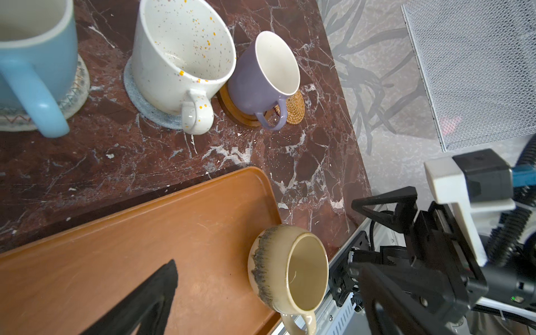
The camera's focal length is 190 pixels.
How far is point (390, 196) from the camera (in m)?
0.25
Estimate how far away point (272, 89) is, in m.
0.25
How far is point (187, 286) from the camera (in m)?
0.22
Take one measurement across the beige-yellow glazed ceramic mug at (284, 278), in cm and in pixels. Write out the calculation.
True size ≈ 10.6 cm
Edges: (247, 269), (326, 288)
Size in the image = √((326 − 247)² + (288 − 269)²) = 81 px
